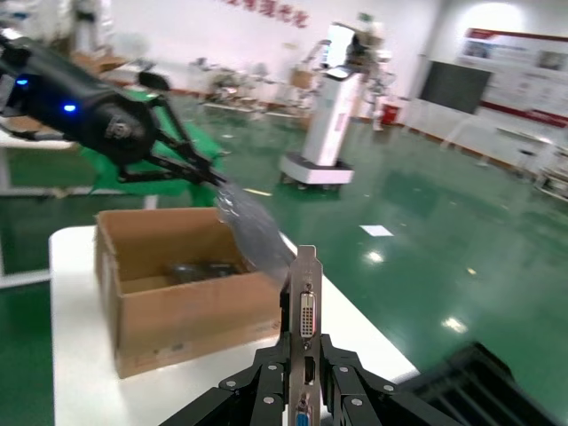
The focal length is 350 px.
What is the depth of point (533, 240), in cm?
364.7
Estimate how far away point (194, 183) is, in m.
0.42
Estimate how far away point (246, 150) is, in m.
4.38
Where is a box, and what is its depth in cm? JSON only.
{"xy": [162, 323], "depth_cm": 51.3}
